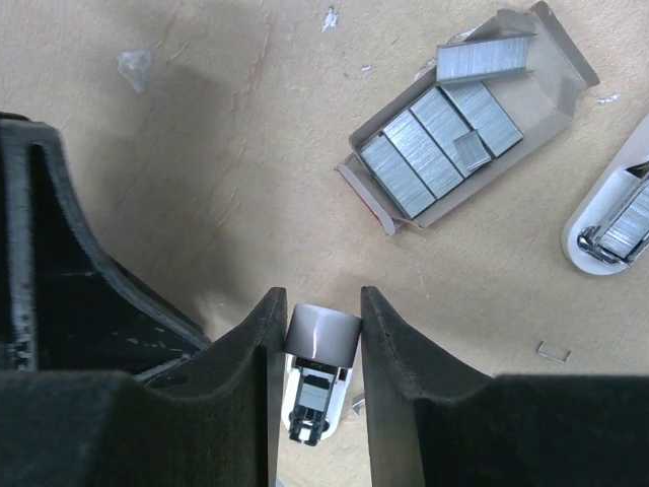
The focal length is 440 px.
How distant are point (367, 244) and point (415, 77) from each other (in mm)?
69

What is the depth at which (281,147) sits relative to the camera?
0.609 ft

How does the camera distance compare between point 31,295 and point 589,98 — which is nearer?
point 31,295

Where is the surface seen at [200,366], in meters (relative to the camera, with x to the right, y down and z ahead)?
(-0.023, 0.023, 0.081)

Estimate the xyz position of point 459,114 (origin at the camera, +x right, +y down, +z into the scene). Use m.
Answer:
(0.050, -0.048, 0.164)

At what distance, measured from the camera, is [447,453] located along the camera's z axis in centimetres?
4.9

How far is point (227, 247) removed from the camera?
0.660ft

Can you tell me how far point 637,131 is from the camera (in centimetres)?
15.7

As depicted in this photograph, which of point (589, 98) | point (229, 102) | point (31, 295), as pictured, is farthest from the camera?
point (229, 102)

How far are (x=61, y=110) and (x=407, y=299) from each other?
6.96 inches

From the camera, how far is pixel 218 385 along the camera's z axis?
0.229 ft

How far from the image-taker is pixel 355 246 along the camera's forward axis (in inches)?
7.50

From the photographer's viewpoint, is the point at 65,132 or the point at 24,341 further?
the point at 65,132

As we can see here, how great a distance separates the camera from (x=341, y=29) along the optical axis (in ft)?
0.559

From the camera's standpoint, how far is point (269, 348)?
3.71 inches

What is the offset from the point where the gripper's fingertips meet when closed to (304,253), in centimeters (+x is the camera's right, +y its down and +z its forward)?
(-0.9, -1.3, 4.6)

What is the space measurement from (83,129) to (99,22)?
4.6 cm

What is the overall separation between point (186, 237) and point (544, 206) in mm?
154

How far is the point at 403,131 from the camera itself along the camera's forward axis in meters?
0.169

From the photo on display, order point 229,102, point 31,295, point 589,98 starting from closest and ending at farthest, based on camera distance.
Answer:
point 31,295 → point 589,98 → point 229,102

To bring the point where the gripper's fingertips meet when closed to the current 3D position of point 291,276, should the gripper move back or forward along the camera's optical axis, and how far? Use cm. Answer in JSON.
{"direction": "forward", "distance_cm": 5.0}

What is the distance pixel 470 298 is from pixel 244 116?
12.3cm

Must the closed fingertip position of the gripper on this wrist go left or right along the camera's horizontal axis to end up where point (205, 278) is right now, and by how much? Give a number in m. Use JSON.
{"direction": "left", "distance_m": 0.056}

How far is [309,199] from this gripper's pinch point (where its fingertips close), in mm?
54

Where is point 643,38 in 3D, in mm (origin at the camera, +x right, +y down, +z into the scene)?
(112, -72, 153)

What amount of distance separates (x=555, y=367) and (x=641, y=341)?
35 mm

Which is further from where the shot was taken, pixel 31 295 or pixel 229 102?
pixel 229 102
